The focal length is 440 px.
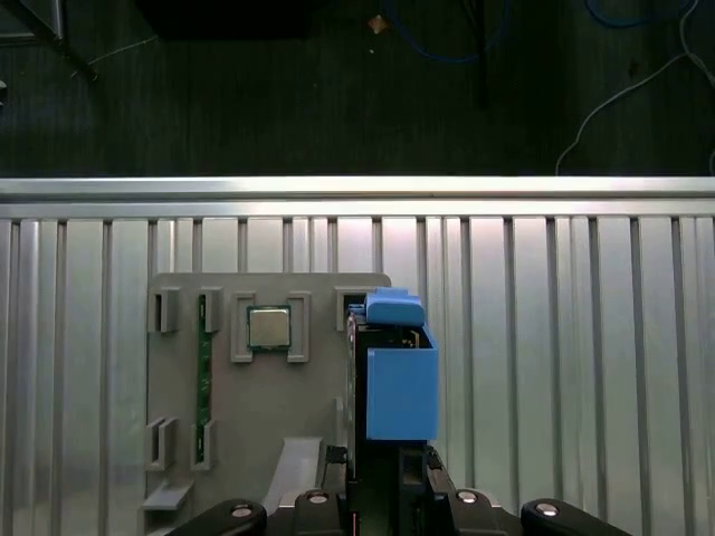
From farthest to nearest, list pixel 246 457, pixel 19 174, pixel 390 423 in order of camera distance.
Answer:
1. pixel 19 174
2. pixel 246 457
3. pixel 390 423

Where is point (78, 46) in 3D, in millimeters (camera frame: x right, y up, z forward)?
(-774, 629, 1211)

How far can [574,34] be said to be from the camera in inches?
49.54

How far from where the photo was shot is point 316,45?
1.23 meters

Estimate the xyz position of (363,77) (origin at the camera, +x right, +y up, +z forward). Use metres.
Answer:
(0.016, 0.545, 1.227)

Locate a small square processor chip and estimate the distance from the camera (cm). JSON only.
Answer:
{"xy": [269, 328], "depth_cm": 36.6}

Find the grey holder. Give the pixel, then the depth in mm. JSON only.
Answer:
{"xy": [258, 448], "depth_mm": 374}

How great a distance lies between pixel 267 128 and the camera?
3.984 feet

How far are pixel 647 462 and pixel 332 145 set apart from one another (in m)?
1.03

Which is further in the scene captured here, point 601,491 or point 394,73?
point 394,73

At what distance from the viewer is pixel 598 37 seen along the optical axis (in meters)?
1.26

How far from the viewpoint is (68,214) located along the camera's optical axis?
382 millimetres

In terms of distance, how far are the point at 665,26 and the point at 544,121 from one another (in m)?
0.47

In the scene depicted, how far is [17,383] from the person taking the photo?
0.38m

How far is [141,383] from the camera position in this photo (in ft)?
1.24

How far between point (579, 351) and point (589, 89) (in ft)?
3.75

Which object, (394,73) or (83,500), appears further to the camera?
(394,73)

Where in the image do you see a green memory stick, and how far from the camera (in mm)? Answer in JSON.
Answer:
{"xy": [203, 370], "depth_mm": 359}

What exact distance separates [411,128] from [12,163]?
1.10m

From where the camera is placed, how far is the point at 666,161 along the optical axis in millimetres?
1255
